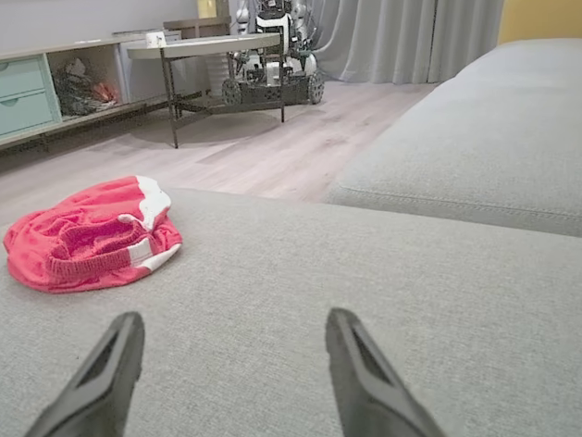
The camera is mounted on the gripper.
**Question:** Need depth of point (275, 130) from the camera.
**Answer:** Around 2.66 meters

**Question:** Tell me if point (186, 261) is beyond 0.8 meters from the camera. True or false?
**Answer:** False

**Question:** Estimate how far from the lens point (491, 410) is.
**Answer:** Around 0.25 meters

**Question:** Tell me how far it is between point (222, 228) and point (287, 163).
**Answer:** Around 1.58 meters

